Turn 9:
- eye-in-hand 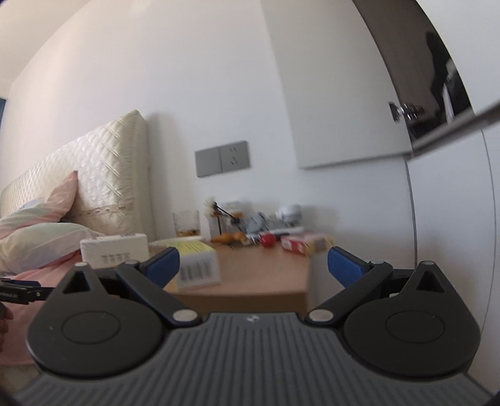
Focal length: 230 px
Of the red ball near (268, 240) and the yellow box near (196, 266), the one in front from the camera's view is the yellow box.
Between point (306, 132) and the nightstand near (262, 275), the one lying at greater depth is point (306, 132).
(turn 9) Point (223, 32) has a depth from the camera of 724 mm.
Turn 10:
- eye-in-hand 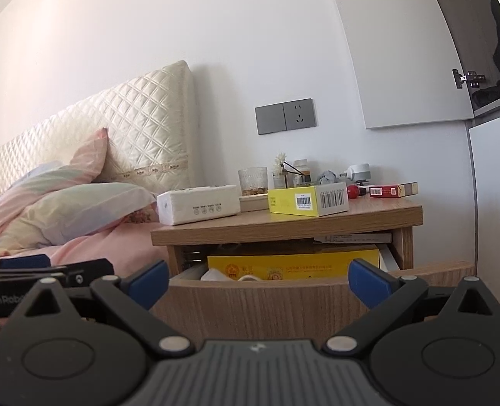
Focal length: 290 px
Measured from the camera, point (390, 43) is 664 mm away.
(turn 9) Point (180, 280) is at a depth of 228 mm.
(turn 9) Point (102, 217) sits 637 mm from the camera.
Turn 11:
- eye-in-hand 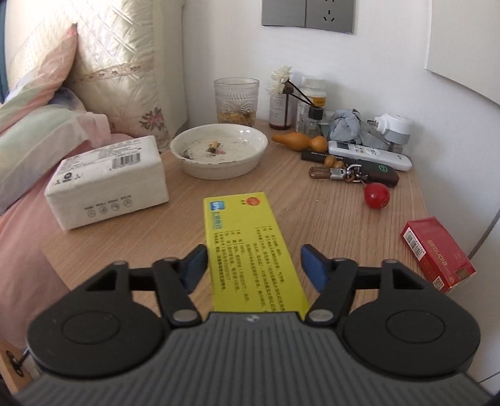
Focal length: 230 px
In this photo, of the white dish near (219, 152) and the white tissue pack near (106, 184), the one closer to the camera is the white tissue pack.
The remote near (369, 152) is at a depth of 324 mm.
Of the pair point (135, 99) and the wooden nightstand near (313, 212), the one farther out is point (135, 99).
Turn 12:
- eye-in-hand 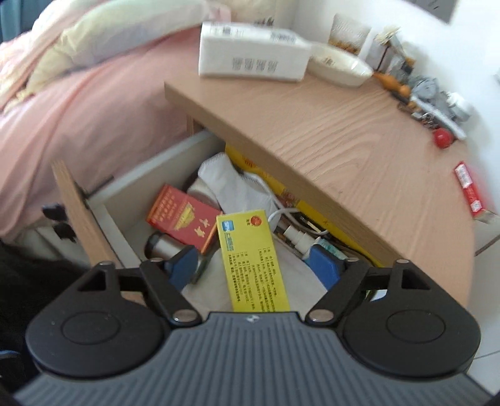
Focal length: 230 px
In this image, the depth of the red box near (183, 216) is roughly 268 mm.
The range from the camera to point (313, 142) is 206 mm.
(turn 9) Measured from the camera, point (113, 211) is 633 mm away.
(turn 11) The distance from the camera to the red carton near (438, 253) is 161 mm.
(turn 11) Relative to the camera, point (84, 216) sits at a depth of 196 mm.
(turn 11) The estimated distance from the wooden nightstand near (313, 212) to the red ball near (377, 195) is 77 mm.
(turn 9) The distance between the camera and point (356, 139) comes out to 592 mm.
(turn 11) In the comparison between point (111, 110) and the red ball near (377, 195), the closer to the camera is the red ball near (377, 195).
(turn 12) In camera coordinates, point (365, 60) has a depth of 413 mm.
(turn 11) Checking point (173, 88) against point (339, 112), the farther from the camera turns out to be point (173, 88).
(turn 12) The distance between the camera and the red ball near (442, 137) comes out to 254 mm.
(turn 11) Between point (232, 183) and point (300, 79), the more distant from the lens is point (300, 79).
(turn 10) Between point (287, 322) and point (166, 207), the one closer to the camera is point (287, 322).
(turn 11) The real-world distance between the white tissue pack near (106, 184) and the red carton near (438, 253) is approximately 323 mm.
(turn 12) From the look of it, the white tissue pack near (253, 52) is 237 mm from the camera.
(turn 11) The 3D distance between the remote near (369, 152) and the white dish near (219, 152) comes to 227 mm.
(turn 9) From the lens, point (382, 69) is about 565 mm away.
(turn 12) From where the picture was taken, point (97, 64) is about 299 mm away.
